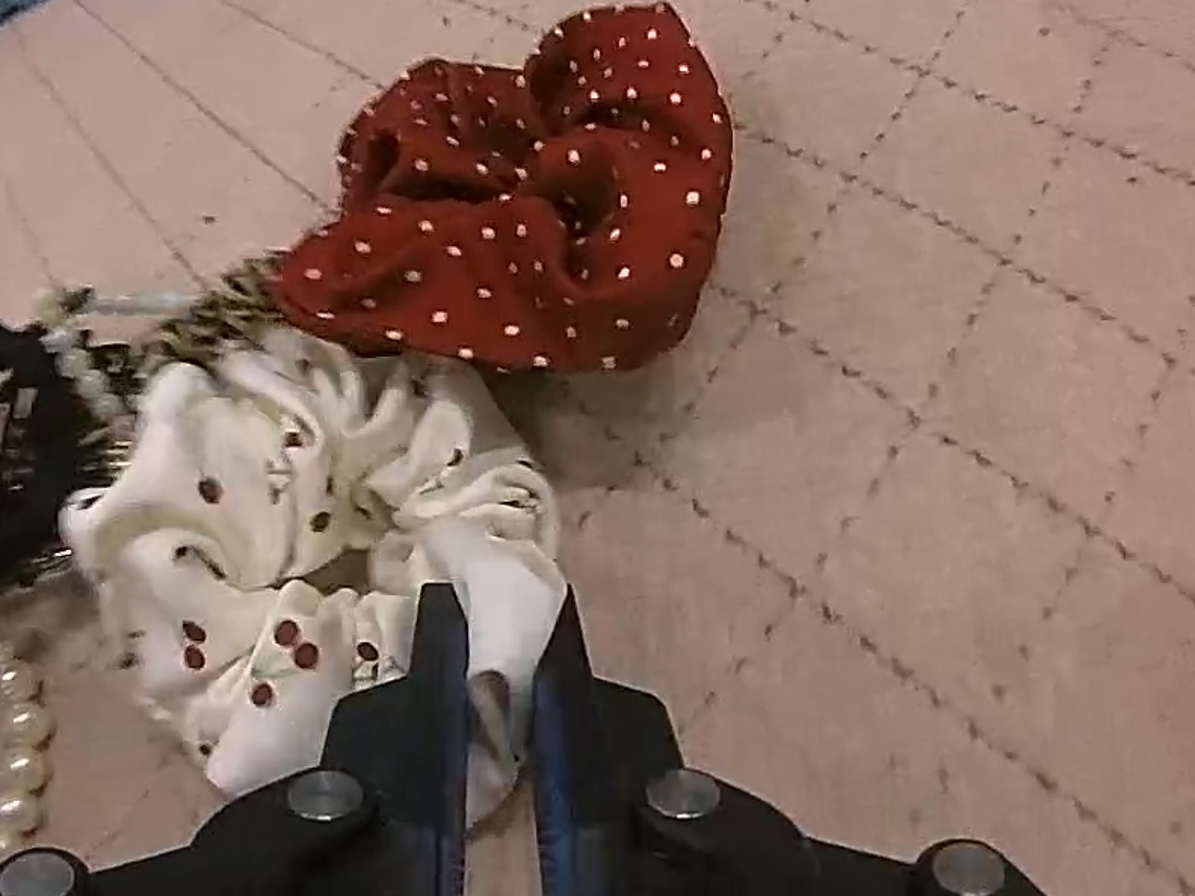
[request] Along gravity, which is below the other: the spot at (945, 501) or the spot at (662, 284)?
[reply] The spot at (945, 501).
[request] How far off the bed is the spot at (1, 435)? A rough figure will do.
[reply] 35 mm.
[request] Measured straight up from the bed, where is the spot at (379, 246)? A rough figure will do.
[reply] 39 mm.
